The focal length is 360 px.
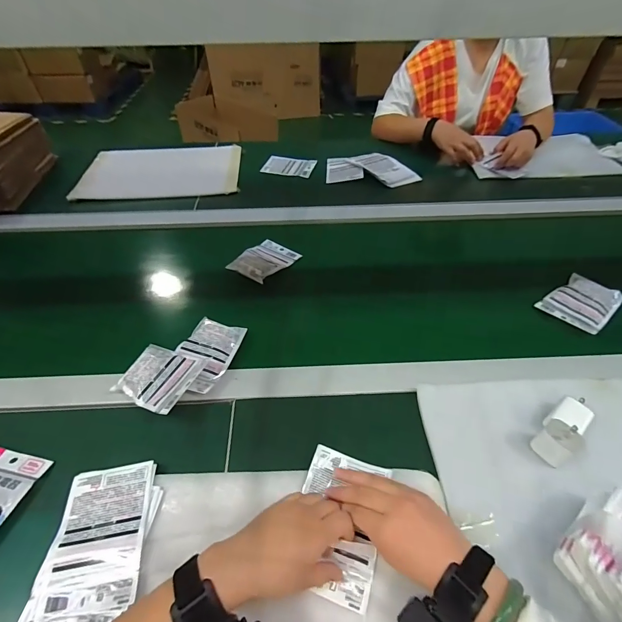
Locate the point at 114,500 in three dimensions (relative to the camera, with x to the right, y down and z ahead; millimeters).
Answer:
(-229, 222, 418)

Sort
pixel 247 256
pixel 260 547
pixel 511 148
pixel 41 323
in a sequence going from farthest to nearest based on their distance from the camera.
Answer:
pixel 511 148, pixel 41 323, pixel 247 256, pixel 260 547

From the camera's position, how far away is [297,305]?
0.890 metres

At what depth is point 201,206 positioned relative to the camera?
0.873 metres

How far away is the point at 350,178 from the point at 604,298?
615 millimetres

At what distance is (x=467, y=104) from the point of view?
3.586 ft

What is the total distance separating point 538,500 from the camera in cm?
44.1

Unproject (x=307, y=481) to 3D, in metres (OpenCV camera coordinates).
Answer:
(-0.004, 0.203, 0.426)

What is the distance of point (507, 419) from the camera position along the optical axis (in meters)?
0.494

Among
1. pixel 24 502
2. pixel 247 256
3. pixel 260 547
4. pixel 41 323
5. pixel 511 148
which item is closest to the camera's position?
pixel 260 547

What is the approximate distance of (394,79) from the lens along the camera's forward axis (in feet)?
3.563

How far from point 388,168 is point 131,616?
95.9 cm

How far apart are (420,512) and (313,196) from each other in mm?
762

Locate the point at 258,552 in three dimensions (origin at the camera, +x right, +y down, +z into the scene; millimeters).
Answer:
(-48, 221, 327)

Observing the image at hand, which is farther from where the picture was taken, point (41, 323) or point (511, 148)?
point (511, 148)

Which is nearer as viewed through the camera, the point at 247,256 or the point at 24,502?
the point at 24,502

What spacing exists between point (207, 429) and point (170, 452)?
0.052m

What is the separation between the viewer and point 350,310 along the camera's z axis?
0.888m

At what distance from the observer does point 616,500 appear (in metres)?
0.366

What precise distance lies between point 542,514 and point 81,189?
1.120 meters

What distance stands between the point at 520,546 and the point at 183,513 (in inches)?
16.01

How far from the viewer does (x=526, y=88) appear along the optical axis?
3.501 feet

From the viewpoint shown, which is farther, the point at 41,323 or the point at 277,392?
the point at 41,323
